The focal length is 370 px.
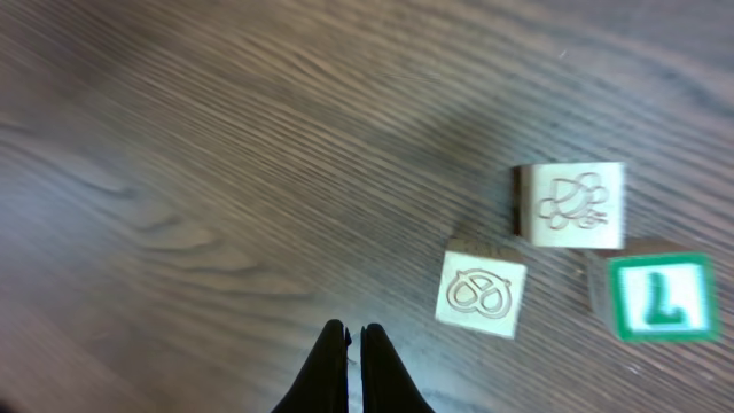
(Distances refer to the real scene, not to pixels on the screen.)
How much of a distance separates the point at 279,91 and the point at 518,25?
11.6 centimetres

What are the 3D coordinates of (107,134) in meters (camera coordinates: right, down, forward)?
(-0.158, -0.043, 0.226)

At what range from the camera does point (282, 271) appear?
0.198 meters

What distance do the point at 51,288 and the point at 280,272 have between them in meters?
0.177

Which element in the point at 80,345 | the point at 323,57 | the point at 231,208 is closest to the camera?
the point at 323,57

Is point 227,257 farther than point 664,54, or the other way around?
point 227,257

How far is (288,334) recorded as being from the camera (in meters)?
0.200

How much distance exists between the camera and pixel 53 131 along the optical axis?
0.239 metres

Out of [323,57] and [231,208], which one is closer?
[323,57]

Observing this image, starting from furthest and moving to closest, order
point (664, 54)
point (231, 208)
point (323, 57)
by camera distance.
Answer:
1. point (231, 208)
2. point (323, 57)
3. point (664, 54)

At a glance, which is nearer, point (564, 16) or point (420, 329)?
point (564, 16)

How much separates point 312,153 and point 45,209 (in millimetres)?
199

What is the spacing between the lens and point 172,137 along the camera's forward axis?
21.2cm

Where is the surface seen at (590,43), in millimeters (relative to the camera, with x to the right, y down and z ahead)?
(93, -66, 151)

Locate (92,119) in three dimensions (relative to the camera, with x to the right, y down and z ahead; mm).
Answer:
(-169, -53, 229)

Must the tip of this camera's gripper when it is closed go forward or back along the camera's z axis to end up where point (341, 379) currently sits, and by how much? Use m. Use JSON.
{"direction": "back", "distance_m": 0.028}

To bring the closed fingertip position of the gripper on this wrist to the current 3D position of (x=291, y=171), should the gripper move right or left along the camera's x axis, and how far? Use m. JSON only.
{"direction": "left", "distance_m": 0.037}

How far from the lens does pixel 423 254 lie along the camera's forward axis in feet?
0.578

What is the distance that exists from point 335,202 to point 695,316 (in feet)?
0.476

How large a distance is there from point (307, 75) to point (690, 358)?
207mm

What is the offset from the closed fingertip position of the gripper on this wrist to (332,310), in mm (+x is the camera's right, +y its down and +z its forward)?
(-16, 20, 97)

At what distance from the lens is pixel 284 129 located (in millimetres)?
192

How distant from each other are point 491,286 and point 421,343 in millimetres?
58

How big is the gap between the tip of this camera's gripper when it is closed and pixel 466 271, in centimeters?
6.2

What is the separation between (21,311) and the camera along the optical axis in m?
0.260

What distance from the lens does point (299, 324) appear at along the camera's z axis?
198 millimetres

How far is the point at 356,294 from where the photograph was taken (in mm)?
187
